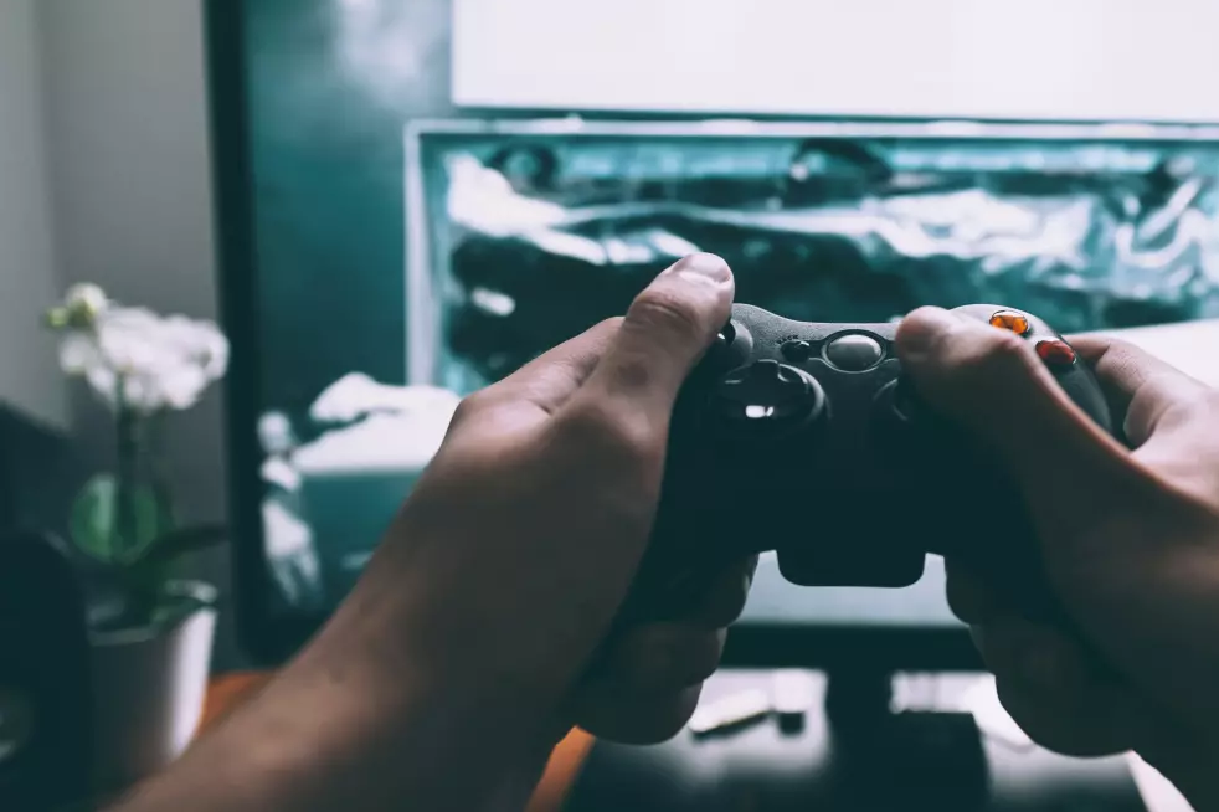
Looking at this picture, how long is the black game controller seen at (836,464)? ~15.5cm
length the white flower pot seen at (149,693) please ~12.5cm
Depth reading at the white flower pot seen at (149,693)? ~70.6cm
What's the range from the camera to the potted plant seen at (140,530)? ~75.5cm
